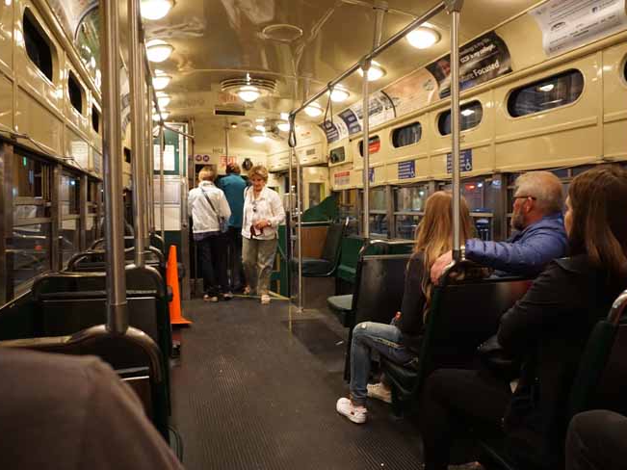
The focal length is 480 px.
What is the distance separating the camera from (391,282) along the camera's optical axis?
10.2ft

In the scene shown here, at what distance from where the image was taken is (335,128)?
8871mm

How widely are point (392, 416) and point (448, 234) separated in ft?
4.01

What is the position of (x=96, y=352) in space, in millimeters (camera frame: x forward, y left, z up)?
(1862, 850, -459)

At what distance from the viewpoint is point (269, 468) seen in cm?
238

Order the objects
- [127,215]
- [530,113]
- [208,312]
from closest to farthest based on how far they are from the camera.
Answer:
[530,113]
[208,312]
[127,215]

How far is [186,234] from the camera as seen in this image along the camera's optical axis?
6239mm

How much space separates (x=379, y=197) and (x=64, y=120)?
4786 mm

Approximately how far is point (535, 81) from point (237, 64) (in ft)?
11.4

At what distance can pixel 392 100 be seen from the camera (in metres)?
6.70

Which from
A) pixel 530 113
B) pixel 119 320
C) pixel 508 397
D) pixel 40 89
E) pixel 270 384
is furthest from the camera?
pixel 530 113

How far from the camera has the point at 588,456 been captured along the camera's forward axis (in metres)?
1.29

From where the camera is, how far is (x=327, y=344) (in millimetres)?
4388

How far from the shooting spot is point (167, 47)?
210 inches

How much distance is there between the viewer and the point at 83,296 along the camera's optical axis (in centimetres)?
204

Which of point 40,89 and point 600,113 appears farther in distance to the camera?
point 600,113

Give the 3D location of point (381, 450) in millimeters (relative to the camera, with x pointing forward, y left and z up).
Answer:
(2537, -363, -1144)

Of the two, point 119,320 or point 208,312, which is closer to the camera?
point 119,320

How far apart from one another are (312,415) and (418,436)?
65cm

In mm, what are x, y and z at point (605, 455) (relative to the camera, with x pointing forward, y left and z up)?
(1249, -760, -573)

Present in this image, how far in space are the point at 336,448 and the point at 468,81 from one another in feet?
13.2

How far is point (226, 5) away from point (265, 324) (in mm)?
3176

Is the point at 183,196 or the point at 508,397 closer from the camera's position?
the point at 508,397
